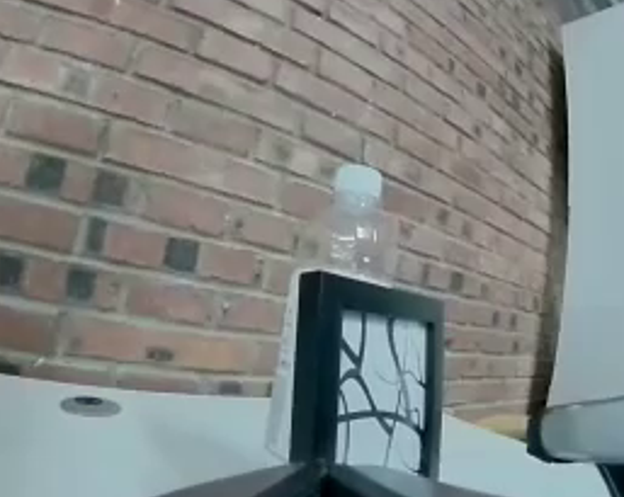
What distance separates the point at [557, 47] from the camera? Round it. 44 inches
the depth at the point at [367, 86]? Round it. 25 inches
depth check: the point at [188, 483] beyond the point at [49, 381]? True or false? false
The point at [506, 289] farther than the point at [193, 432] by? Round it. 20 inches
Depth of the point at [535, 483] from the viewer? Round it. 11 inches
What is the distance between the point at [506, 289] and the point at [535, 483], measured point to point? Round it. 25 inches
